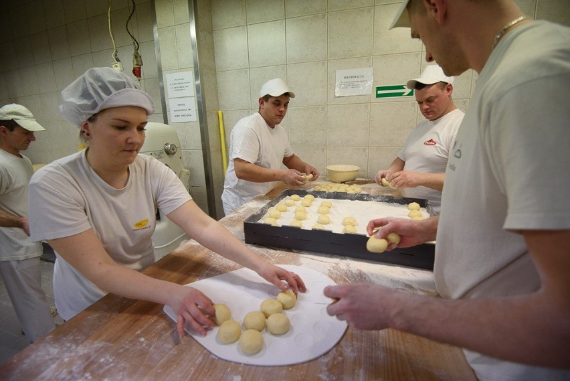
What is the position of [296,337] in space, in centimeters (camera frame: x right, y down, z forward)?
(4, 45, 82)

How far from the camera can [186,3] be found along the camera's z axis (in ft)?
9.16

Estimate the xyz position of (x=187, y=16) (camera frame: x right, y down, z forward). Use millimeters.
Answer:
(-1024, -1829, 2834)

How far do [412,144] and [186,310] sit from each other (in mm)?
1991

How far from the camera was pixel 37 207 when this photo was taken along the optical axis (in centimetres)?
95

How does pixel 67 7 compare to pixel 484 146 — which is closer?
pixel 484 146

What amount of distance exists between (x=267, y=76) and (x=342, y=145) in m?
1.15

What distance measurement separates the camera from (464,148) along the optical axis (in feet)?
2.15

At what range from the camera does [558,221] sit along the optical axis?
1.32ft

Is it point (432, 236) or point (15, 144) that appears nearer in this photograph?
point (432, 236)

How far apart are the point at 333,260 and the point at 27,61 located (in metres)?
5.35

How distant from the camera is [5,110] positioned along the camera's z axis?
212cm

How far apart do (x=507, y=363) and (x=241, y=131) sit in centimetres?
208

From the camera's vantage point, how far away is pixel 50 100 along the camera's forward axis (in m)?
4.00

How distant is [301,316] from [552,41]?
0.91 metres

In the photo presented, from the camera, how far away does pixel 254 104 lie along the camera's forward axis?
3.16 meters

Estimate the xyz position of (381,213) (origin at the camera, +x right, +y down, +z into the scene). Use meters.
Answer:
(0.61, 0.15, 1.70)

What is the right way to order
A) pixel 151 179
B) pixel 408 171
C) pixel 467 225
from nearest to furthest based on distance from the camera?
pixel 467 225, pixel 151 179, pixel 408 171

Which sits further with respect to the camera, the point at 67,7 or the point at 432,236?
the point at 67,7

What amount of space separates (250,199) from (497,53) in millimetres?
1968

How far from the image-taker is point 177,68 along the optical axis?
302 cm

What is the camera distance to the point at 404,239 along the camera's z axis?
3.51 ft

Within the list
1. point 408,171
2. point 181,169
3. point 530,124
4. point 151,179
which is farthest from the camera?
point 181,169
